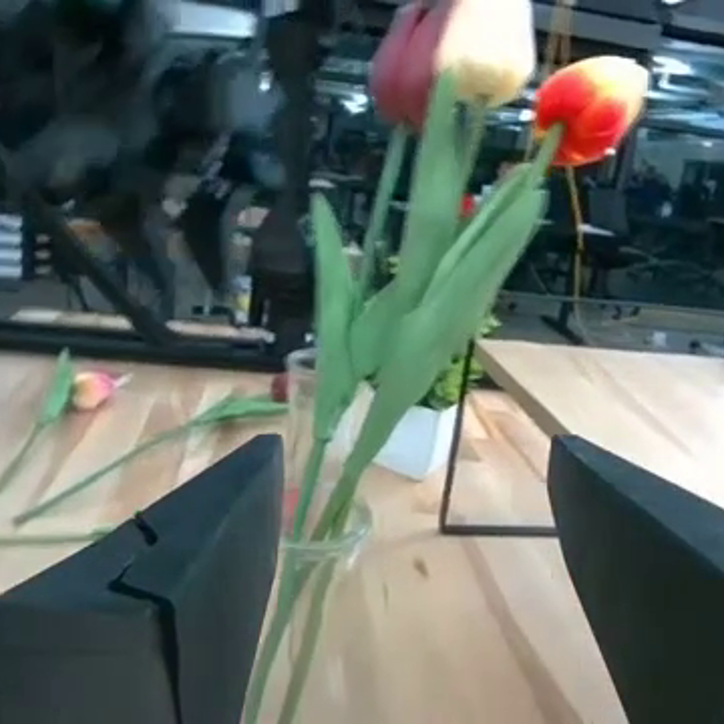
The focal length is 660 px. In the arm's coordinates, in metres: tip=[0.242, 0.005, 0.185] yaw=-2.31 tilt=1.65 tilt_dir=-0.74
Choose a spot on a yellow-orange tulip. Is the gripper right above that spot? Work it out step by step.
Yellow-orange tulip: pixel (596, 91)
Where the gripper would land: below the picture
Offset right in the picture: about 0.056 m
Offset up in the picture: about 0.124 m
Picture right, in the arm's axes = (cos(yaw), sin(yaw)) = (cos(-2.31), sin(-2.31)) = (-0.674, -0.739)
Picture up, in the arm's axes = (-sin(yaw), cos(yaw)) = (0.739, -0.674)
Move = offset right * picture right + offset up * picture up = 0.056 * (-0.674, -0.739) + 0.124 * (0.739, -0.674) = (0.054, -0.125) m
Target = tip + move = (0.242, 0.005) + (0.054, -0.125) = (0.296, -0.120) m
Distance to move = sqrt(0.054^2 + (-0.125)^2) = 0.136 m
Lined up (within 0.02 m)? 0.136 >= 0.02, so no
